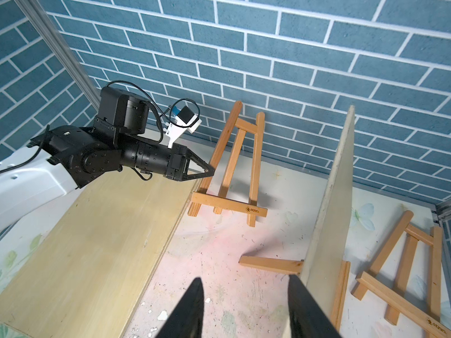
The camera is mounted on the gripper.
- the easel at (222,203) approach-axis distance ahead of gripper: 274 mm
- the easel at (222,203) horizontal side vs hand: left
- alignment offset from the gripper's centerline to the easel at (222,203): 42 mm to the left / 144 mm down
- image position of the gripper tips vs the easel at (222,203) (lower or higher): lower
